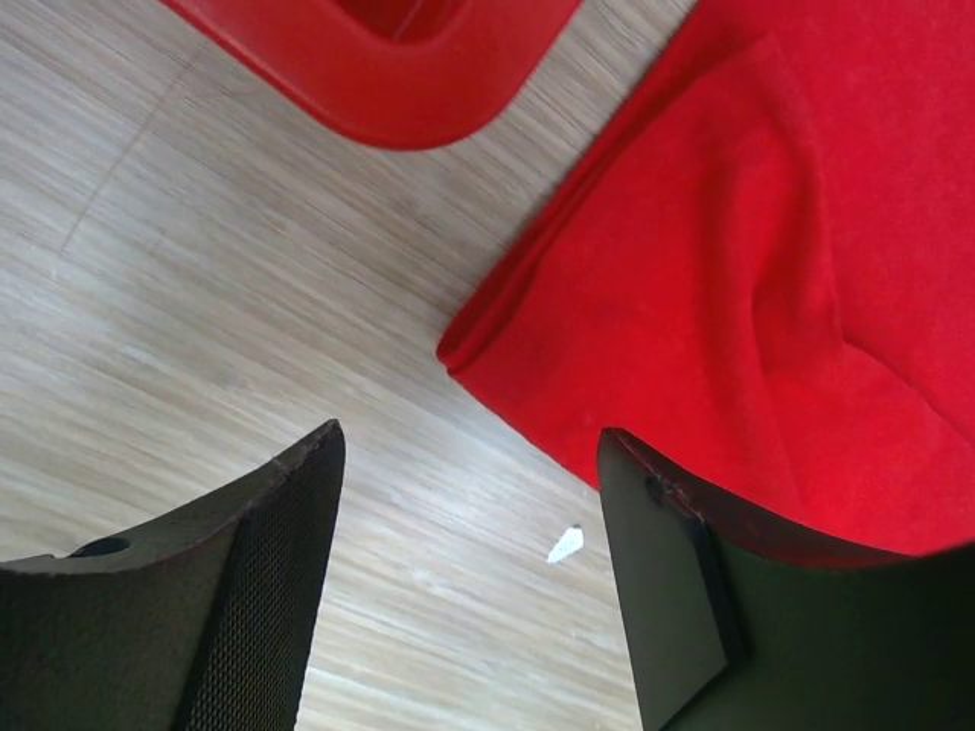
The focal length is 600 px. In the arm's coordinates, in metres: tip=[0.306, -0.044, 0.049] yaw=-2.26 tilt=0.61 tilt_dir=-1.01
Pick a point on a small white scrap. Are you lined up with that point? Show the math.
Small white scrap: at (570, 541)
Spot straight below the gripper: (449, 393)
Gap right in the image ≈ 0.043 m
Gap up in the image ≈ -0.060 m
Image right, in the arm's axes = (cos(yaw), sin(yaw)) = (cos(-2.26), sin(-2.26)) = (-0.636, -0.772)
Image up, in the arm's axes = (-sin(yaw), cos(yaw)) = (0.772, -0.636)
Move = gap right × image right + gap up × image up = 0.043 × (-0.636, -0.772) + (-0.060) × (0.772, -0.636) = (-0.074, 0.005) m
Target = tip + move = (0.306, -0.044) + (-0.074, 0.005) = (0.232, -0.039) m
Distance to move = √((-0.074)² + 0.005²) = 0.074 m
Lined up (within 0.02 m)? 0.074 ≥ 0.02, so no
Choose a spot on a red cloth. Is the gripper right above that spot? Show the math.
Red cloth: at (739, 290)
Spot straight below the gripper: (449, 393)
Gap right in the image ≈ 0.094 m
Gap up in the image ≈ 0.029 m
Image right, in the arm's axes = (cos(yaw), sin(yaw)) = (cos(-2.26), sin(-2.26)) = (-0.636, -0.772)
Image up, in the arm's axes = (-sin(yaw), cos(yaw)) = (0.772, -0.636)
Move = gap right × image right + gap up × image up = 0.094 × (-0.636, -0.772) + 0.029 × (0.772, -0.636) = (-0.037, -0.091) m
Target = tip + move = (0.306, -0.044) + (-0.037, -0.091) = (0.269, -0.135) m
Distance to move = √((-0.037)² + (-0.091)²) = 0.098 m
Lined up (within 0.02 m)? 0.098 ≥ 0.02, so no
